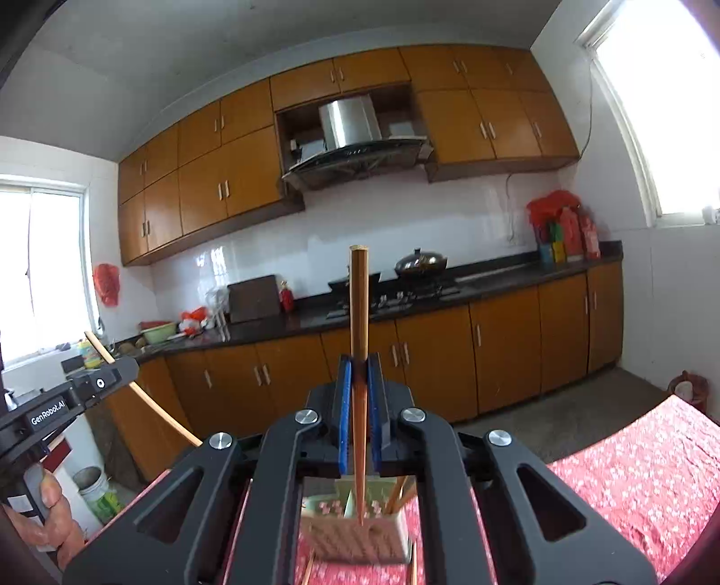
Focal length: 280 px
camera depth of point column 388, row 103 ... 165.2 centimeters.
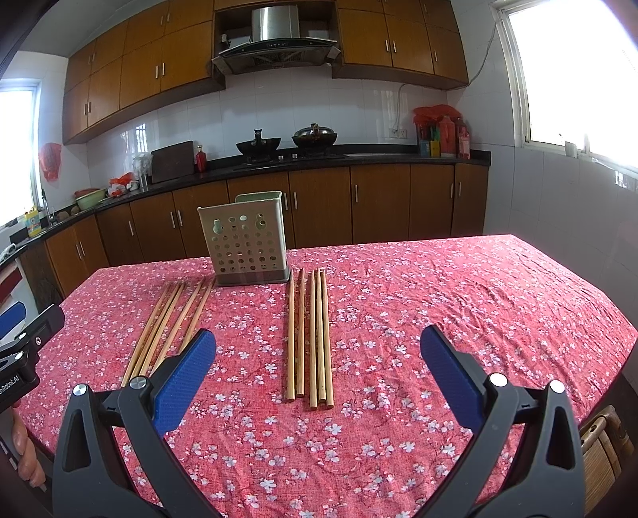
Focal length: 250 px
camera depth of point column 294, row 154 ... 154.4 centimeters.
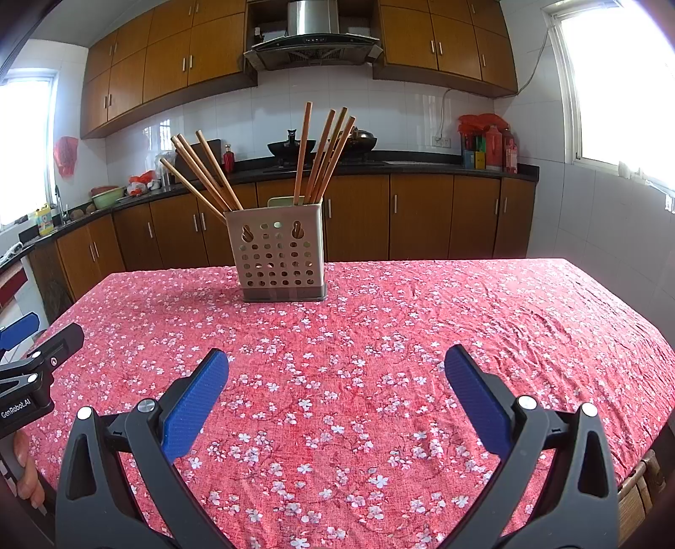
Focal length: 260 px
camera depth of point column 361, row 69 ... 155.7 centimeters.
